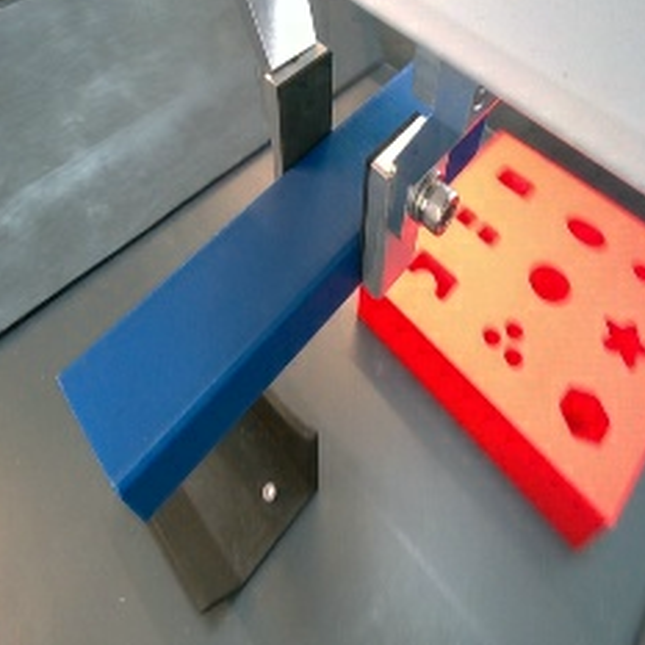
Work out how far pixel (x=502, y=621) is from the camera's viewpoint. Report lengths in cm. 30.1cm.
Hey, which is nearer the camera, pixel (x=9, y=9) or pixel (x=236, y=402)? Pixel (x=236, y=402).
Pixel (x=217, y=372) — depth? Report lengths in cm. 10.8cm.
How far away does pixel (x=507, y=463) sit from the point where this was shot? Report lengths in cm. 34.0cm.
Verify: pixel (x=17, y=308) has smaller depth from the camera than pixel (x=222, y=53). Yes.
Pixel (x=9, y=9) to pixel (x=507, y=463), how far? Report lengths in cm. 55.0cm.
